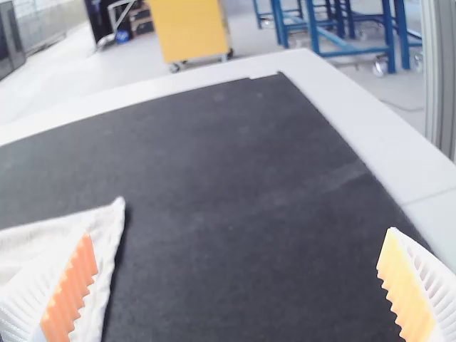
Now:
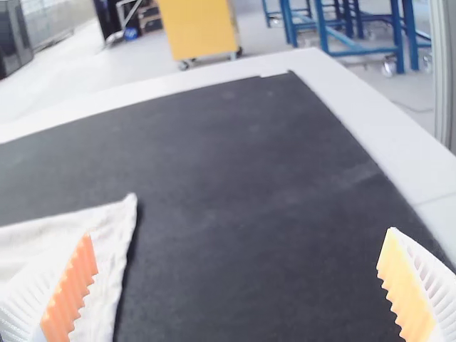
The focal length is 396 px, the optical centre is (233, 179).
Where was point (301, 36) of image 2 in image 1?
[292, 37]
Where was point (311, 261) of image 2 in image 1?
[299, 263]
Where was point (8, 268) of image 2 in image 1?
[0, 272]
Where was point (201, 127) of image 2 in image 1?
[190, 130]
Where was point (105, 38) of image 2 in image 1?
[97, 41]
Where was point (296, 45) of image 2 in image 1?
[287, 46]
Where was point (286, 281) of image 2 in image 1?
[274, 283]
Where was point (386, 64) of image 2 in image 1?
[377, 64]
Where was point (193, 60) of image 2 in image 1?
[184, 62]
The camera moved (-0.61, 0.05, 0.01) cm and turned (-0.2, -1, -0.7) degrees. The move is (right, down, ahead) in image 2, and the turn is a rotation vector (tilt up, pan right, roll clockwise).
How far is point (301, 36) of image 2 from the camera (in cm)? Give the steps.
In image 1: (292, 37)
Lens distortion: too large to triangulate
Estimated depth ≈ 418.4 cm
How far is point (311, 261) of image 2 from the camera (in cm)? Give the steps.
In image 1: (299, 263)
Lens distortion: small
Without the rotation = (299, 263) rotated by (0.2, 1, 0.7) degrees = (305, 263)
Parallax in x = 305 − 311 = -6 px, too small to triangulate
Estimated depth ≈ 36.4 cm
